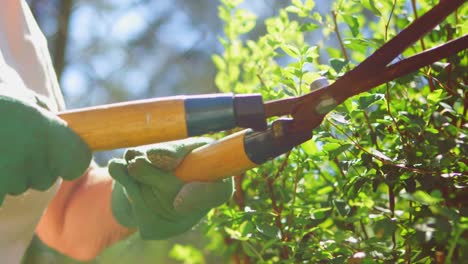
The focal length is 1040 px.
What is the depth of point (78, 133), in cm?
94.7
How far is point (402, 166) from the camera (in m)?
0.93
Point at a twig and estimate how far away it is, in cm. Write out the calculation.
Pixel: (339, 37)
Edges: (332, 11), (347, 61)
Span in pixels = sqrt((347 - 332)**2 + (61 - 11)**2) = 52 px
Real span ~ 5.4 cm
Depth = focal length * real span / span in pixels = 1040 * 5.4 / 52 = 108.0 cm
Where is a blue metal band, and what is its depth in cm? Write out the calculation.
Pixel: (209, 113)
Edges: (185, 118), (233, 108)
Span in pixels = sqrt((233 - 185)**2 + (118 - 108)**2) = 49 px
Real span ~ 4.4 cm
Depth = focal length * real span / span in pixels = 1040 * 4.4 / 49 = 93.4 cm
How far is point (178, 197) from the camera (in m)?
1.03
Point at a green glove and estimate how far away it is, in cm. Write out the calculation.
Pixel: (162, 191)
Edges: (114, 186), (230, 196)
Span in pixels = sqrt((230 - 114)**2 + (196 - 186)**2) = 116 px
Real span ~ 11.9 cm
Depth = focal length * real span / span in pixels = 1040 * 11.9 / 116 = 106.7 cm
